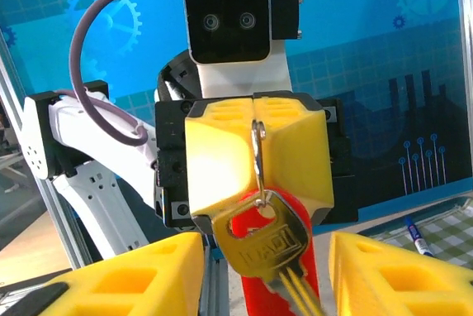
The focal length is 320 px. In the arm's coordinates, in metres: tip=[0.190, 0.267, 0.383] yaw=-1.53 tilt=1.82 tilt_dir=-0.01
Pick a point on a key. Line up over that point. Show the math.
Key: at (267, 255)
Spot straight below the gripper: (265, 248)
Gap right in the picture ~ 0.002 m
Gap up in the picture ~ -0.008 m
Picture right, in the arm's axes = (cos(yaw), sin(yaw)) = (cos(-1.53), sin(-1.53)) = (0.041, -0.999)
Picture up, in the arm's axes = (-sin(yaw), cos(yaw)) = (0.999, 0.041)
Move = gap right * picture right + gap up * picture up = 0.002 * (0.041, -0.999) + (-0.008) * (0.999, 0.041) = (-0.008, -0.002) m
Goal = tip + move = (0.190, 0.267) + (-0.008, -0.002) = (0.182, 0.265) m
Distance to move = sqrt((-0.008)**2 + (-0.002)**2) = 0.008 m
Lined up to begin with (within 0.02 m)? 0.008 < 0.02, so yes
